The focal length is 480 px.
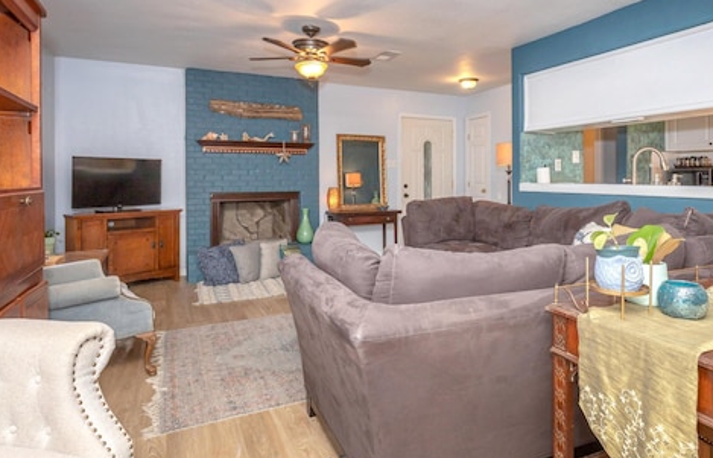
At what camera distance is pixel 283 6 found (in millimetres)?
3722

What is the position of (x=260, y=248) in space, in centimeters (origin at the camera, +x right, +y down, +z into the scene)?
(-114, 23, 598)

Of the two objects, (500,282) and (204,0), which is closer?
(500,282)

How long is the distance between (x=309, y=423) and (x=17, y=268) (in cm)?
141

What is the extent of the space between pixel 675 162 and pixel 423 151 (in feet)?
11.6

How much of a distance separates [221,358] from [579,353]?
2584 mm

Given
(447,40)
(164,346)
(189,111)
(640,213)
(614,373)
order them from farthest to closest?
(189,111) > (447,40) > (164,346) > (640,213) > (614,373)

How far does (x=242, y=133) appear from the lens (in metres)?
6.31

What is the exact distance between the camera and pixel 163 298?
5.13 m

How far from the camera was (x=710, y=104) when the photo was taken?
2980 millimetres

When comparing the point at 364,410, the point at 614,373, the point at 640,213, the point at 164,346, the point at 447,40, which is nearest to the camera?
the point at 614,373

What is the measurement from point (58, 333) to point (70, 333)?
0.03 m

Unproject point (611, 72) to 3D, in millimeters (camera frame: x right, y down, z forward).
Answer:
(2118, -1298, 3707)

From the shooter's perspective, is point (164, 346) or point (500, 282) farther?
point (164, 346)

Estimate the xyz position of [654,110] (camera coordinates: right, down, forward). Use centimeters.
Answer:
(226, -90, 337)

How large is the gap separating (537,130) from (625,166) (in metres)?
2.30

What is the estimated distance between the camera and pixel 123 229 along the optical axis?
5.51 m

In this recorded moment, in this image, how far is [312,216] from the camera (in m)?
6.74

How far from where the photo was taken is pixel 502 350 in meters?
1.62

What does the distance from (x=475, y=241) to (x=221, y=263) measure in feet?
9.58

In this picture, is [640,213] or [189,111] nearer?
[640,213]

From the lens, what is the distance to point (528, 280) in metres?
1.74

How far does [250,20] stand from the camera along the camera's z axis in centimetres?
408
